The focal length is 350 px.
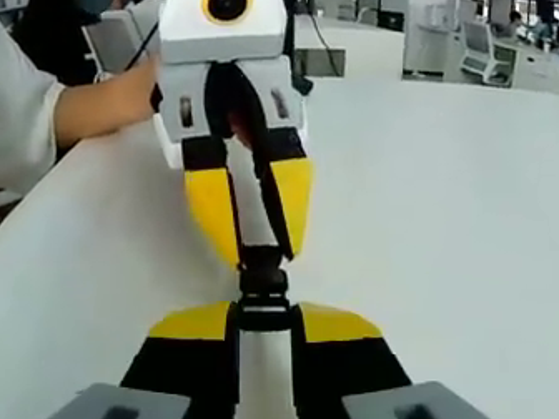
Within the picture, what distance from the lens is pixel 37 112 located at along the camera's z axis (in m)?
0.310

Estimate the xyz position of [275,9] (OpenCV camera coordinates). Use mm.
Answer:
(-2, -114, 178)

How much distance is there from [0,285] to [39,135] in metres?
0.218

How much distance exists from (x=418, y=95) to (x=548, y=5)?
509.6 cm

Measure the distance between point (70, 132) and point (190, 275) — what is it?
0.274m

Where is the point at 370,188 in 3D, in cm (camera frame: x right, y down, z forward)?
(7.5, -1.6, 28.4)

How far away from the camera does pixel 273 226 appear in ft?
0.574

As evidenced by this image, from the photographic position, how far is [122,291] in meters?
0.177

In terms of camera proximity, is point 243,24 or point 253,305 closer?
point 253,305

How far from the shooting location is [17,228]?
211 millimetres

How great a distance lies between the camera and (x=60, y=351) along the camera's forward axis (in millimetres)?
137

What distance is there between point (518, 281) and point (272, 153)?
174 millimetres

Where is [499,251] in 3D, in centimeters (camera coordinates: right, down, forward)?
(15.2, 3.5, 20.9)

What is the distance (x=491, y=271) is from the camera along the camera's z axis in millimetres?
194

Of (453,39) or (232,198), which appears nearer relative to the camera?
(232,198)

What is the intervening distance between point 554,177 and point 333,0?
18.613 feet

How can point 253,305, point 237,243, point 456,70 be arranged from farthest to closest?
point 456,70
point 237,243
point 253,305

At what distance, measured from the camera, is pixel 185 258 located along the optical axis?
206 millimetres

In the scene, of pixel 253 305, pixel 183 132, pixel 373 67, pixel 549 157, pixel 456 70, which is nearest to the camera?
pixel 253 305

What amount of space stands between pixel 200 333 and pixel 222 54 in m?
0.165

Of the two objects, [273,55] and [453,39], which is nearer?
[273,55]

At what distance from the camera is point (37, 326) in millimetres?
145

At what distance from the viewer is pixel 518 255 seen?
20.4cm
